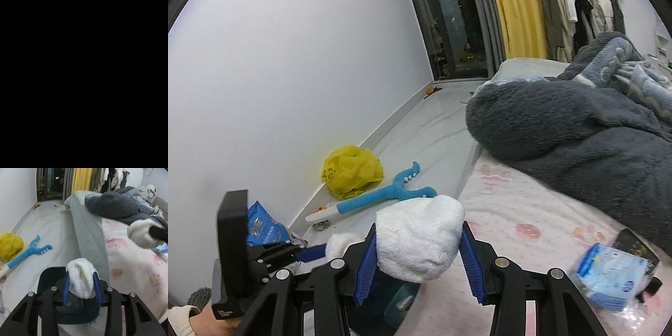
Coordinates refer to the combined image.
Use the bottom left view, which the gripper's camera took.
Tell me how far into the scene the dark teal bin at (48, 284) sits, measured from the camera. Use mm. 332 mm
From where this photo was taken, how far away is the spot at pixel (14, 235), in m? 0.598 m
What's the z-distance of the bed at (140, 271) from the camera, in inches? 5.9 in
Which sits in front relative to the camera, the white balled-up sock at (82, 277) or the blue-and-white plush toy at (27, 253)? the white balled-up sock
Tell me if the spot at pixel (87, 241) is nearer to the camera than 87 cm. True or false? true
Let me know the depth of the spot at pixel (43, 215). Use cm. 116.8 cm
